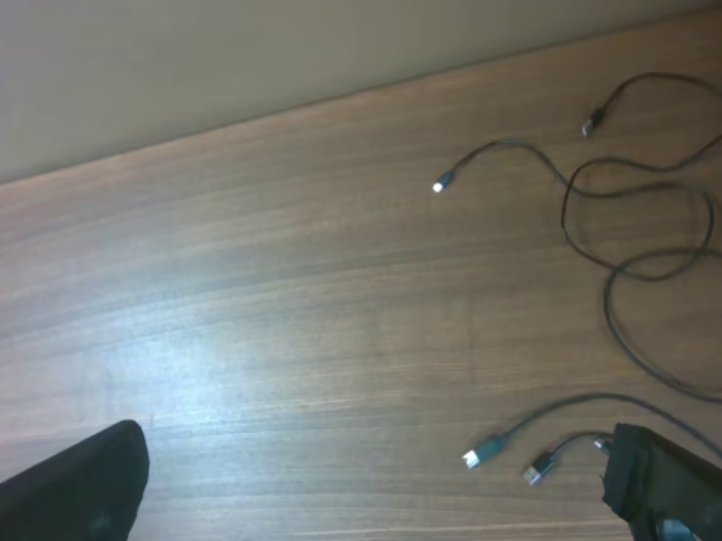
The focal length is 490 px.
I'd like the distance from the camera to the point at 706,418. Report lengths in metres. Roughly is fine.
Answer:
0.42 m.
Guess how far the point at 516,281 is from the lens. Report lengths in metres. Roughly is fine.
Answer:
0.51 m.
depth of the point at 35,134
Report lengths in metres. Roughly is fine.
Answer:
0.68 m.
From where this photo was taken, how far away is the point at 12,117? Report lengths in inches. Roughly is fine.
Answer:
25 in.
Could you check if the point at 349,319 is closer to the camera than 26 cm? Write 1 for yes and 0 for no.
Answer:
0
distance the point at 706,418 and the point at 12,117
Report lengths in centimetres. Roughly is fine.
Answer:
86 cm.
